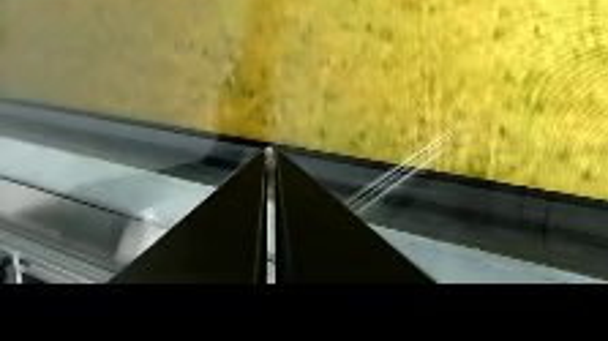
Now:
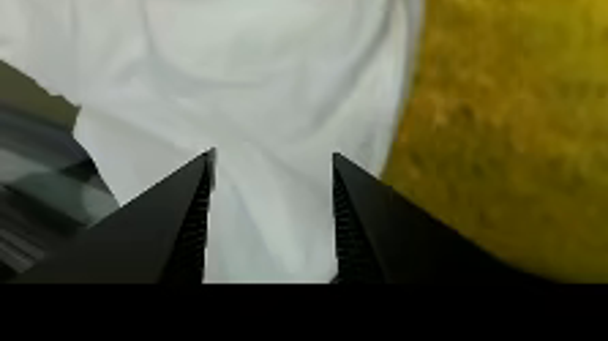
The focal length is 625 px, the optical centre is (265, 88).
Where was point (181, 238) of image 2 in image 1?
on the gripper
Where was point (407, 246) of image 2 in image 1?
on the gripper
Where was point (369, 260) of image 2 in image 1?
on the gripper
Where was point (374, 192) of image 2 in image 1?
on the gripper
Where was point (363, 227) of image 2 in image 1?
on the gripper
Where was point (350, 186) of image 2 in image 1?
on the gripper
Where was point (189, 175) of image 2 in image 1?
on the gripper
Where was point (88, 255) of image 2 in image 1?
on the gripper
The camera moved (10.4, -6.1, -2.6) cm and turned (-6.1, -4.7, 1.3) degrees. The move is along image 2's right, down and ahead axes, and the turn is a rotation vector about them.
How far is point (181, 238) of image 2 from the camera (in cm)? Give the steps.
Same point in image 1: it moves with the camera, so can't triangulate
Depth by eye ~ 15.4 cm
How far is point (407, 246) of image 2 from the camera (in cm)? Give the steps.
Same point in image 1: it moves with the camera, so can't triangulate
Depth by eye ~ 13.6 cm
